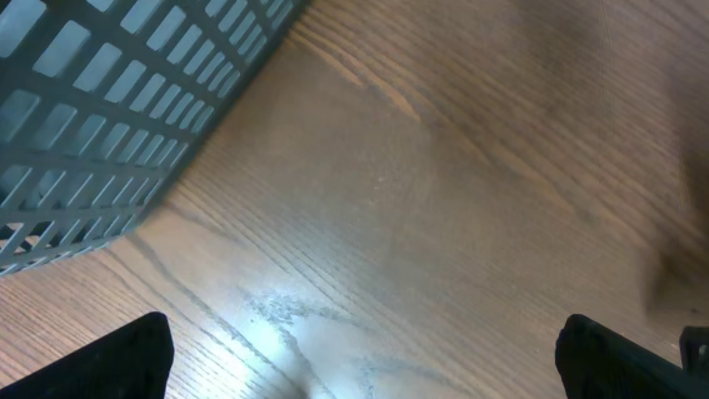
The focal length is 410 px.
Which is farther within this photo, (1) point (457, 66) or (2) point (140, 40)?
(1) point (457, 66)

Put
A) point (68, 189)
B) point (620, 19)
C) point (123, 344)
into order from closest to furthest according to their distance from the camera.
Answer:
point (123, 344) → point (68, 189) → point (620, 19)

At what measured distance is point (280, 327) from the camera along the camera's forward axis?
0.372 m

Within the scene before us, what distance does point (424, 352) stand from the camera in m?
0.363

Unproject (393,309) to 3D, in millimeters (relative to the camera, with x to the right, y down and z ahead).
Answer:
(35, 99, 366)

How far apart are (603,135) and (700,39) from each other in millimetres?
125

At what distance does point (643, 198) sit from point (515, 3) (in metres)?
0.211

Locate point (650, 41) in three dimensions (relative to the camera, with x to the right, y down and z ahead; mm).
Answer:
(270, -143, 359)

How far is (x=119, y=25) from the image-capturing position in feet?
0.613

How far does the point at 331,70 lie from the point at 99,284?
0.297m

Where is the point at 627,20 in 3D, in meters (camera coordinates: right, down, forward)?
(0.249, -0.164, 0.361)

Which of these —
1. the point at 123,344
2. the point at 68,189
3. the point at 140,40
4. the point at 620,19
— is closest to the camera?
the point at 123,344

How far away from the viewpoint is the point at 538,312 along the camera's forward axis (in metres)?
0.357

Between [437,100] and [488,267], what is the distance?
0.516 feet

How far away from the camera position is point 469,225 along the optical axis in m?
0.364

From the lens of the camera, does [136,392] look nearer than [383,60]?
Yes

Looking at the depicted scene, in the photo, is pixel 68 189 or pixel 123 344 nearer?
pixel 123 344

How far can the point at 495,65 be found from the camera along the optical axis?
36.7 centimetres

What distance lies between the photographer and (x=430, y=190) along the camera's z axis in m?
0.367

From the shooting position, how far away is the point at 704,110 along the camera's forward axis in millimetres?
353

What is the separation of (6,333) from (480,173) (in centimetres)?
47.0

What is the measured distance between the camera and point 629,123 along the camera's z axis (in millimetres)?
357

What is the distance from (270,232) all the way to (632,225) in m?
0.325
